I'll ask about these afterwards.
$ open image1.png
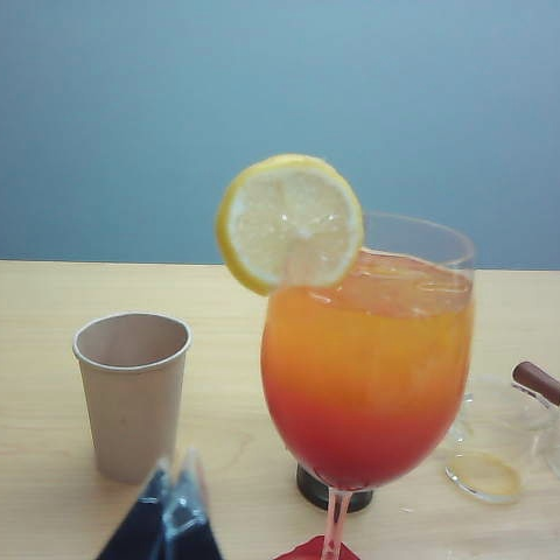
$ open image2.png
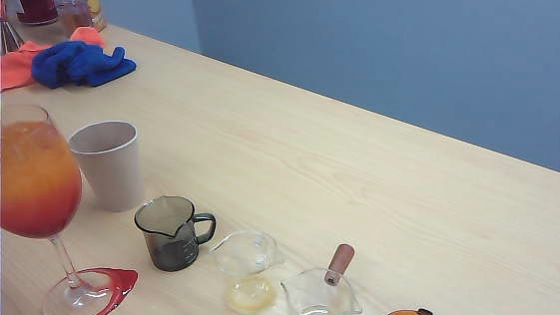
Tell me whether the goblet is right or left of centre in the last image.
Left.
